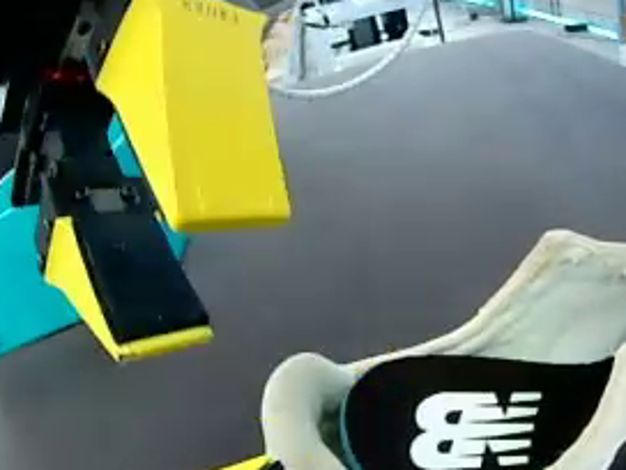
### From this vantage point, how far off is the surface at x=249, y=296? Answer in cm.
About 40.0 centimeters.

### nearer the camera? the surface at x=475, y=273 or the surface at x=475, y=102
The surface at x=475, y=273.

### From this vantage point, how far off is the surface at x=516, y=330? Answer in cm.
About 16.7 centimeters.

